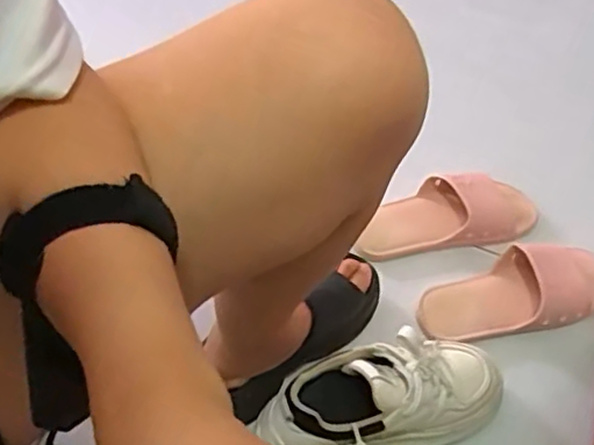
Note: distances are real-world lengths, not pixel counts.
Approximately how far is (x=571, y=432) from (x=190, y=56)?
24.03 inches

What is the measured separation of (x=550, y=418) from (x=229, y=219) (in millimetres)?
547

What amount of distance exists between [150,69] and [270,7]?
65mm

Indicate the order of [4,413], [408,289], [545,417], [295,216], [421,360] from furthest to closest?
1. [408,289]
2. [545,417]
3. [421,360]
4. [4,413]
5. [295,216]

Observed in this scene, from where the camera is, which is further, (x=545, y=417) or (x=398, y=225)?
(x=398, y=225)

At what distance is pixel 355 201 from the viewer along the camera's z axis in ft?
1.147

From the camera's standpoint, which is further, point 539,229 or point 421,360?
point 539,229

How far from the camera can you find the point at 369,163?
32.6 centimetres

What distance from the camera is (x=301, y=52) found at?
0.995ft

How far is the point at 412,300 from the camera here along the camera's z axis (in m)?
0.786

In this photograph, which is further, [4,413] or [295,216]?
[4,413]

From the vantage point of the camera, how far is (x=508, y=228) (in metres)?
0.823

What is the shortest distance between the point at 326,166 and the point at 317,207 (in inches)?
1.09

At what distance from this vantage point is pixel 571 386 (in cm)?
74.9

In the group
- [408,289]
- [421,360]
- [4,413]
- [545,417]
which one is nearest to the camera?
[4,413]

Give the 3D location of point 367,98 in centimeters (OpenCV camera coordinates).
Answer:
(3.2, -5.7, 30.5)

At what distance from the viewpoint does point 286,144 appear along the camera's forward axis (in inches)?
12.39

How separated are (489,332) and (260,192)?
1.693ft

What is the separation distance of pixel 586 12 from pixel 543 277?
2.613 ft

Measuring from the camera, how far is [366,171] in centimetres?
33.1

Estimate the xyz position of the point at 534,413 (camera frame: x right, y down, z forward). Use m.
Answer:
(0.264, 0.212, 0.737)

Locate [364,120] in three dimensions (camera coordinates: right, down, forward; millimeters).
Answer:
(31, -47, 308)

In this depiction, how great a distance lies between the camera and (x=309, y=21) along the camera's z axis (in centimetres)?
30.8
